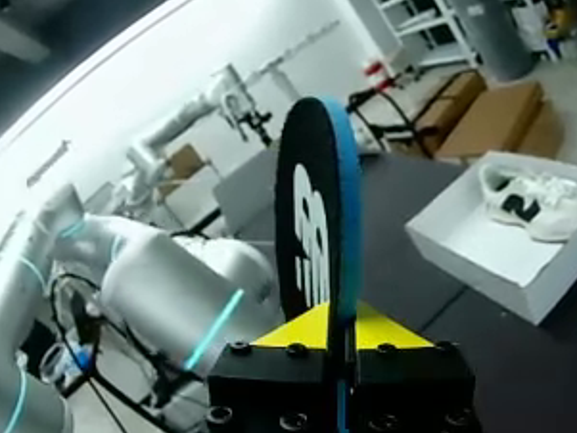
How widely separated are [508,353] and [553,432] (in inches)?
6.84

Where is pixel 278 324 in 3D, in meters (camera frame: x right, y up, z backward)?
(-0.011, -0.104, -0.382)

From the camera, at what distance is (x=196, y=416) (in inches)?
77.06

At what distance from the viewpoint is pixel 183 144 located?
464.0 cm

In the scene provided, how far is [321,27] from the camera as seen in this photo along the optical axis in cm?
469.3

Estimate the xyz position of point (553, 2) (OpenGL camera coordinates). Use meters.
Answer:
(2.219, 1.774, -2.547)

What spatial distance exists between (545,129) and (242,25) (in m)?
3.815

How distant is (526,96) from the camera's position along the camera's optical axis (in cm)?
195.0

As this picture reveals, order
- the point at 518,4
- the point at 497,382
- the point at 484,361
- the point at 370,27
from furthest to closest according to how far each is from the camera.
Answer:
the point at 370,27
the point at 518,4
the point at 484,361
the point at 497,382

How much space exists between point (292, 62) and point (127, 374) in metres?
3.938

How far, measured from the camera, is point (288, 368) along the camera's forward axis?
0.084 metres

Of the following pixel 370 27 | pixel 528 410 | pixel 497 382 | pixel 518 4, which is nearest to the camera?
pixel 528 410

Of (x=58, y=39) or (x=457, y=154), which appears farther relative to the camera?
(x=58, y=39)

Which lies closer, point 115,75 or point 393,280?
point 393,280

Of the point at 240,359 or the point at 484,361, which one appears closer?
the point at 240,359

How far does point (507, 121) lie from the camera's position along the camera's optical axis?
1.902 m

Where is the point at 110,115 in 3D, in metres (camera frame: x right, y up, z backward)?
(-2.198, 1.140, -4.499)

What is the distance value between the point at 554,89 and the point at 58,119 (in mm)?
5287

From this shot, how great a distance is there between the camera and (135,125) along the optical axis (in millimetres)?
4588

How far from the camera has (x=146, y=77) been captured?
4489 millimetres

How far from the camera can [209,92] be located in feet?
5.342

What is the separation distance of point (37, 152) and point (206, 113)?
155.74 inches

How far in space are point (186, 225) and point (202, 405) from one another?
10.714 ft
